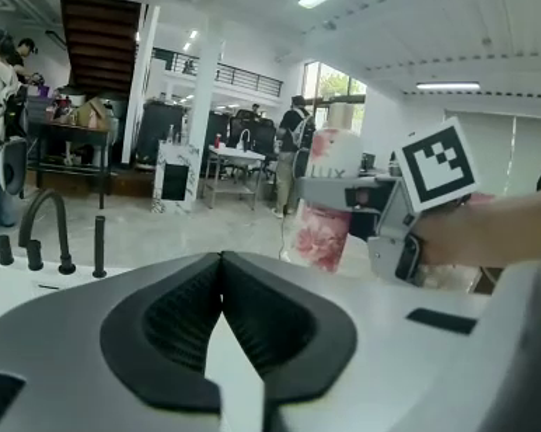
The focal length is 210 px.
pixel 184,223 depth (from camera) (metres):
2.24
camera range to pixel 215,39 (metres):
2.11
pixel 311,216 depth estimate (metres):
0.28
pixel 405,52 z-depth (metres):
2.82
pixel 131,197 depth (from camera) (metres):
2.38
direct distance pixel 257,126–pixel 184,223 (metres):
2.12
distance from camera to pixel 103,3 (metres):
1.34
pixel 257,126 depth (metres):
3.39
